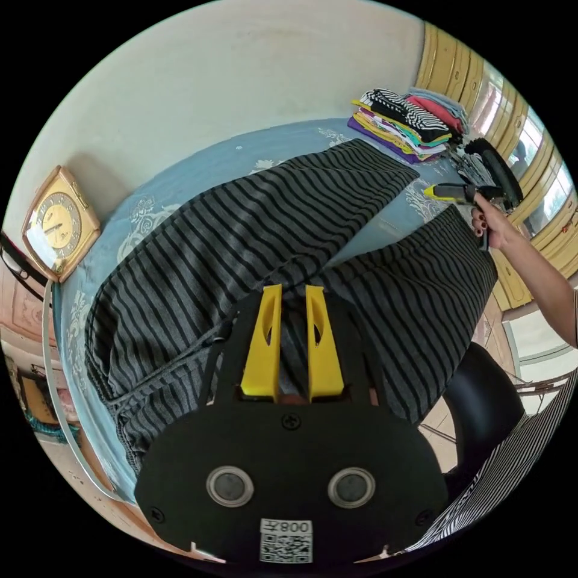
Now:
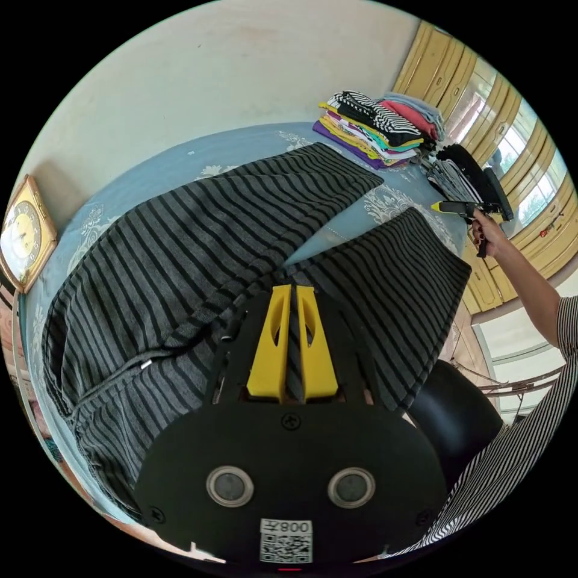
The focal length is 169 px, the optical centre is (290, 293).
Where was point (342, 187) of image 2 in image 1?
[386, 181]
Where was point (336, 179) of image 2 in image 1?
[380, 174]
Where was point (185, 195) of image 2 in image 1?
[248, 186]
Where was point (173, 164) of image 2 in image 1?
[223, 158]
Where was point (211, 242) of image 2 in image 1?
[280, 227]
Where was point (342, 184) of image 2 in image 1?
[385, 179]
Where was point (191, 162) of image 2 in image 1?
[241, 157]
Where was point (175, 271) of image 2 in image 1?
[249, 252]
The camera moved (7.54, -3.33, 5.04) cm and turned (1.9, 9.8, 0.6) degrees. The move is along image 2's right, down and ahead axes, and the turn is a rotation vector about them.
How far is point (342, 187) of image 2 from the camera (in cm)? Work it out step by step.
Match in image 1: (386, 181)
Lens distortion: too large to triangulate
Estimated depth ≈ 44.2 cm
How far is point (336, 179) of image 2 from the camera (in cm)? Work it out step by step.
Match in image 1: (380, 174)
Lens distortion: too large to triangulate
Estimated depth ≈ 44.6 cm
